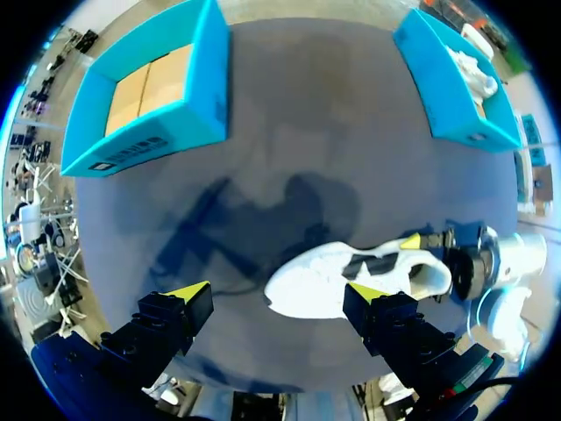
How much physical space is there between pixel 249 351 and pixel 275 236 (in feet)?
0.894

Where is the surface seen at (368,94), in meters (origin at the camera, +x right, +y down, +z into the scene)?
(0.167, -0.224, 0.262)

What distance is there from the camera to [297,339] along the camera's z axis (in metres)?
0.314

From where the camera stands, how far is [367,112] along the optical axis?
0.875 ft

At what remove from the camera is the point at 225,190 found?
292 millimetres

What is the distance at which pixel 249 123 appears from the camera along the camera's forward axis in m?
0.279

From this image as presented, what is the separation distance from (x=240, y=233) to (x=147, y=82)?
427 mm

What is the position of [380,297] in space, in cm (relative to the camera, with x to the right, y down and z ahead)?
(5.0, 4.1, 7.5)

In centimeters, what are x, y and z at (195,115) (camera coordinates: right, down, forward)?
(-9.5, -11.4, 17.6)

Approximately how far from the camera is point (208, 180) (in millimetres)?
292

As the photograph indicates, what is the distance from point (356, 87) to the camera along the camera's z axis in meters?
0.262

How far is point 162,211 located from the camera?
0.301 metres

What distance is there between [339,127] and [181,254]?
0.359 meters

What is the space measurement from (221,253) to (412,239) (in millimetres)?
324

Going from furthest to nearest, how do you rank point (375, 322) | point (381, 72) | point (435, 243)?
1. point (381, 72)
2. point (435, 243)
3. point (375, 322)

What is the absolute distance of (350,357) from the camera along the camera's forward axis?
315mm

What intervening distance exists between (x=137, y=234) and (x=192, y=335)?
0.351 meters

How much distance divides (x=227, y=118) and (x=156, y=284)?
0.365 meters

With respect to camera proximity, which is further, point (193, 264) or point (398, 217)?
point (193, 264)

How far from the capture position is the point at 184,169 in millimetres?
291

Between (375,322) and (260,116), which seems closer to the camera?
(375,322)

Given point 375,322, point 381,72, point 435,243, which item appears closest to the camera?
point 375,322

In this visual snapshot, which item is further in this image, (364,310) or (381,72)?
(381,72)
